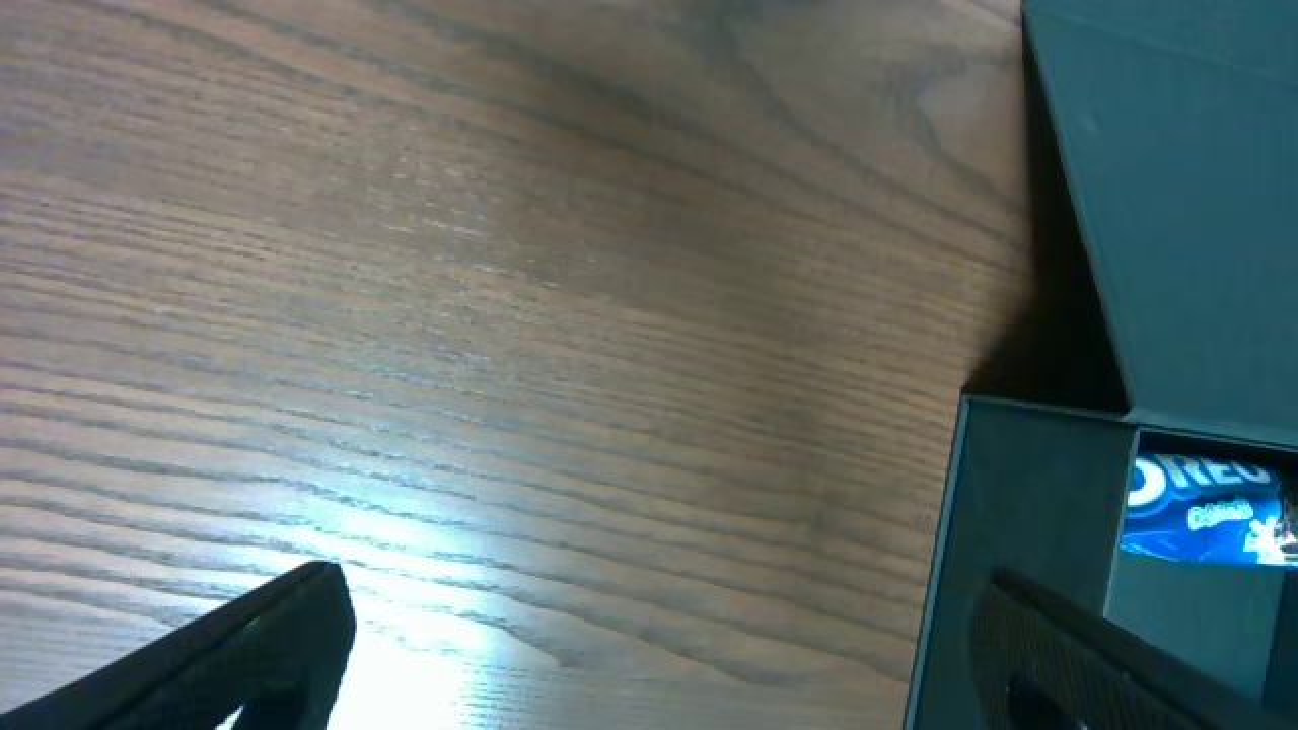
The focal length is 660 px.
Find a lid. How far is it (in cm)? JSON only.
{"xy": [1169, 71], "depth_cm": 28.9}
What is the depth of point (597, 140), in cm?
24.5
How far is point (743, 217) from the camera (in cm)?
25.8
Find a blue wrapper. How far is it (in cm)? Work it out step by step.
Location: (1205, 503)
Edge pixels: (1208, 560), (1214, 461)
Size in the image = √((1214 − 1208)² + (560 − 461)²) = 99 px
Physical size ≈ 4.1 cm
Distance from the camera = focal length × physical size ÷ size in the image = 660 × 4.1 ÷ 99 = 27.3 cm
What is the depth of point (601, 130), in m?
0.244
